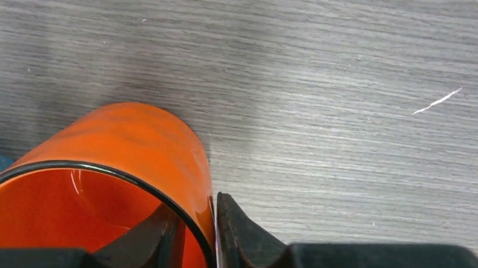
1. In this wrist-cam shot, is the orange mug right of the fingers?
no
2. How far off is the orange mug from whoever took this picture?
3.8 inches
